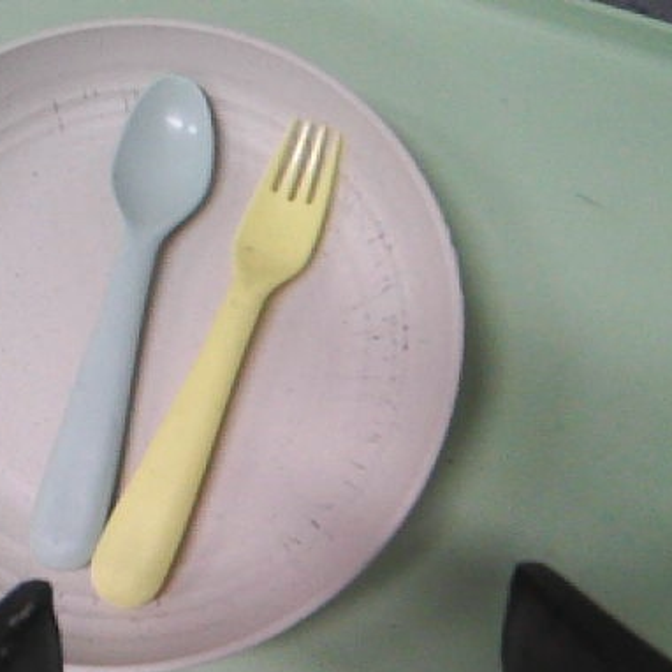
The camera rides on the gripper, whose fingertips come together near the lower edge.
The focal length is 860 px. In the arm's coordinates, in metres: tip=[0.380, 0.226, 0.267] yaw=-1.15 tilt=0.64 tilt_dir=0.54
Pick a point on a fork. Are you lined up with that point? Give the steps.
Fork: at (285, 215)
Spot straight below the gripper: (343, 642)
Error right in the image ≈ -0.013 m
Error up in the image ≈ 0.133 m
Image right, in the arm's axes = (cos(yaw), sin(yaw)) = (cos(-1.15), sin(-1.15)) = (0.408, -0.913)
Image up, in the arm's axes = (-sin(yaw), cos(yaw)) = (0.913, 0.408)
Move = error right * image right + error up * image up = -0.013 * (0.408, -0.913) + 0.133 * (0.913, 0.408) = (0.116, 0.066) m
New position = tip + move = (0.380, 0.226) + (0.116, 0.066) = (0.496, 0.292) m
Length of the move = sqrt(0.116^2 + 0.066^2) = 0.133 m
Lined up (within 0.02 m)? 0.133 >= 0.02, so no
